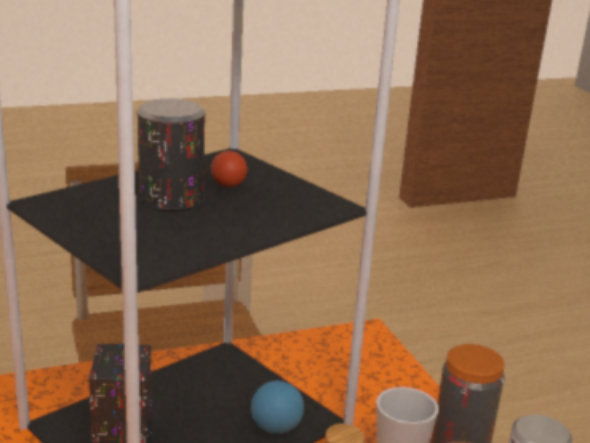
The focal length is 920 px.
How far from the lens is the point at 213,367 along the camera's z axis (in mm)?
1291

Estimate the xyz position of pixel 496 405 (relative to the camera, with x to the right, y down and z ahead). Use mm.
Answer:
(238, 218, 1077)

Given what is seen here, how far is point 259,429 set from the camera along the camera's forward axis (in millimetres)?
1166

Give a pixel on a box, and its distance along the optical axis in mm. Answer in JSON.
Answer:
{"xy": [114, 403], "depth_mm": 1051}

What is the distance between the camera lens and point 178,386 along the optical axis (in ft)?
4.076

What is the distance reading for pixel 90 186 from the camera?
108.2 cm

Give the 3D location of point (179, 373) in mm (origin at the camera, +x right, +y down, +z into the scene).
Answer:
(-161, 212, 1271)

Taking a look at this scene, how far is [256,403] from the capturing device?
1136 mm

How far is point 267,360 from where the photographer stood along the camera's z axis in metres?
1.324

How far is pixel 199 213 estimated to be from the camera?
1029mm

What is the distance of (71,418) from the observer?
1164 millimetres
